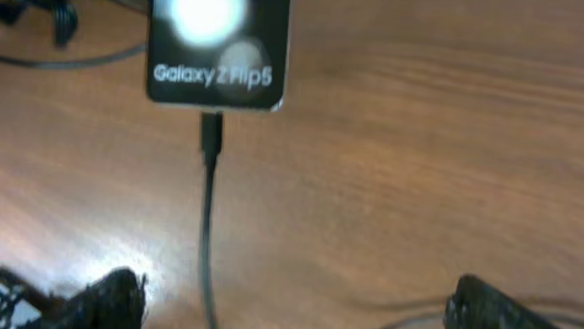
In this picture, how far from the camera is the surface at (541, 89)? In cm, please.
The camera is 30 cm from the surface at (541, 89).
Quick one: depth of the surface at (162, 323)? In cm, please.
Its depth is about 39 cm.
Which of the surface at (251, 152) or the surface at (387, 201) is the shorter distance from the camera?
Looks like the surface at (387, 201).
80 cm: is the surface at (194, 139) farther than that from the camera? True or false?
False
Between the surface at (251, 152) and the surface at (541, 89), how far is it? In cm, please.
They're about 26 cm apart.
